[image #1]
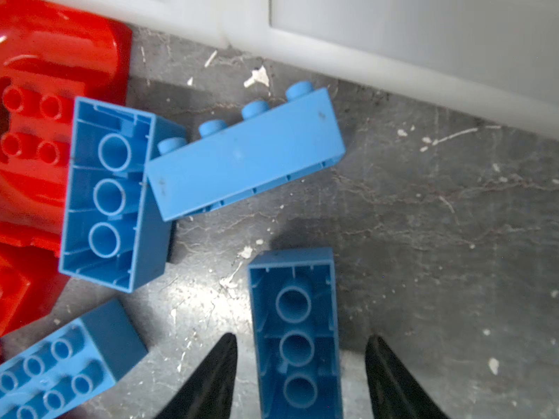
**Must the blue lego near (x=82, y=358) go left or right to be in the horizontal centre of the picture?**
right

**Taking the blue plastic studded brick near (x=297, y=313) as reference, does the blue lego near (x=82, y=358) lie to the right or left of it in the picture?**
left

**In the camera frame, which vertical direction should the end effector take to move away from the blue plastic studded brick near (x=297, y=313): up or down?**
down

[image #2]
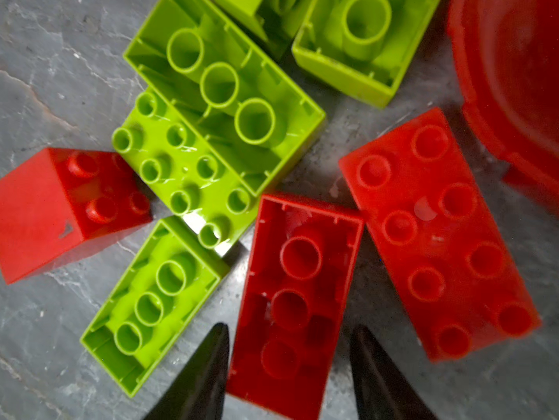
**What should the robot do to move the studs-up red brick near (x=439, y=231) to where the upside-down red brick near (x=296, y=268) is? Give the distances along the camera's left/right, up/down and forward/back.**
left: 4.0 cm, then down: 1.2 cm, then forward: 0.7 cm

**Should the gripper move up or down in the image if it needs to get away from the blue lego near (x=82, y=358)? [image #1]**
up

